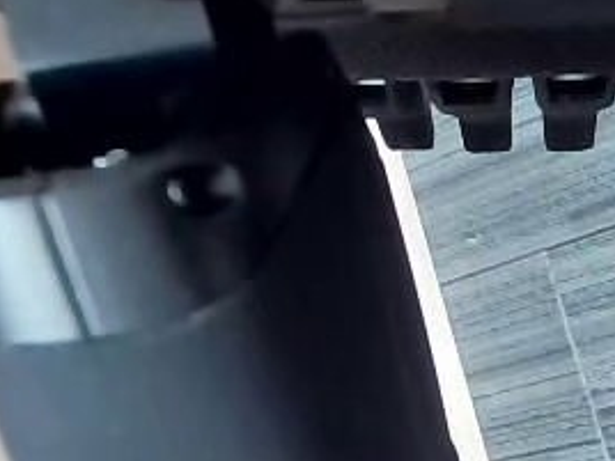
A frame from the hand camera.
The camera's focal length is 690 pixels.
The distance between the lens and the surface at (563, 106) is 99mm.
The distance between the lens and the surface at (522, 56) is 70mm.
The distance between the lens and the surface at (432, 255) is 675mm.
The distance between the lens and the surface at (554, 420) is 597mm.
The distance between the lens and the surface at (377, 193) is 66mm.
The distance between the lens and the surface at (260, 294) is 53mm.
